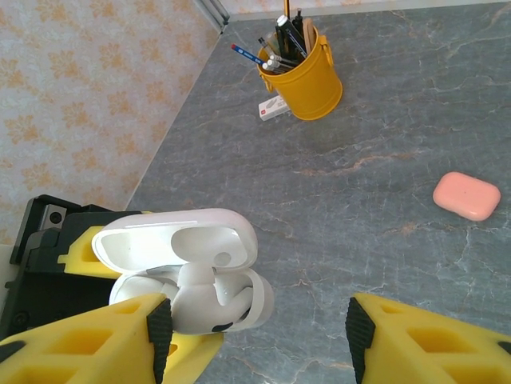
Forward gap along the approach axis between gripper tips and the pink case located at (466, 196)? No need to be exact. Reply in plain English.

The axial distance from the jaws to the pink case located at (466, 196) is 23 centimetres.

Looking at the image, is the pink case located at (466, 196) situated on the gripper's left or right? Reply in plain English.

In the photo, the pink case located at (466, 196) is found to the right of the gripper.

